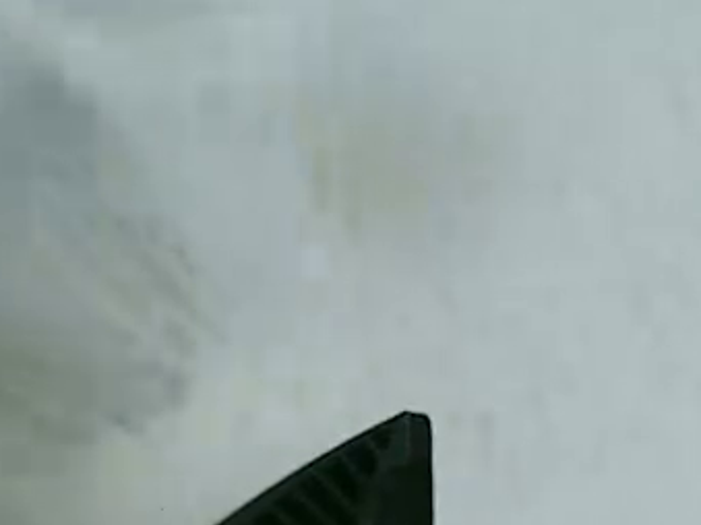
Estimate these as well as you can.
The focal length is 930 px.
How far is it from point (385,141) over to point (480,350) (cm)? 5.4
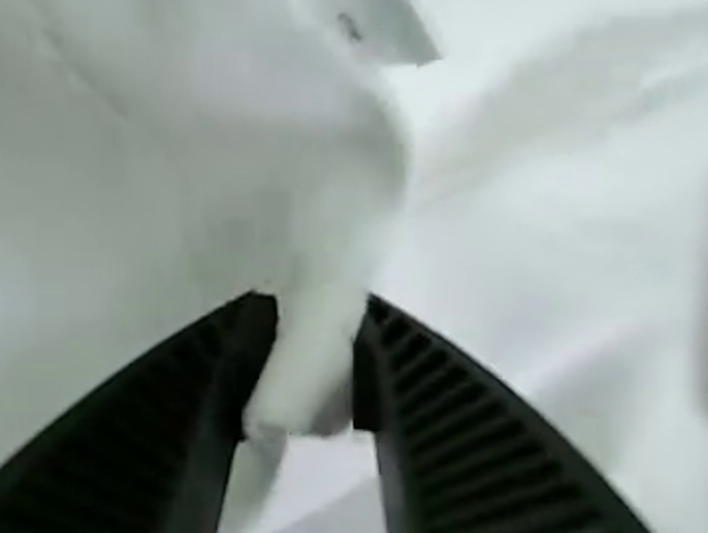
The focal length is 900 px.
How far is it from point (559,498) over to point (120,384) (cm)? 5.0
